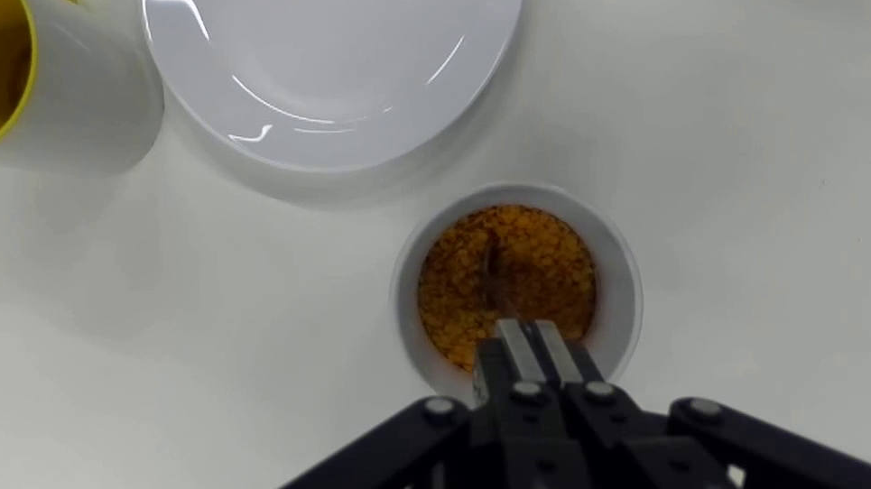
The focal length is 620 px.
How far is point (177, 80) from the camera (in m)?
0.31
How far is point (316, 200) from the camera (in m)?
0.32
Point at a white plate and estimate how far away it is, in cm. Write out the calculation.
Position in the image: (328, 58)
Edge pixels: (159, 67), (495, 67)
Span in pixels = 495 - 159 = 336 px
Real span ≈ 17.0 cm
Depth = focal length × real span / span in pixels = 620 × 17.0 / 336 = 31.4 cm
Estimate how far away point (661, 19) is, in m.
0.29
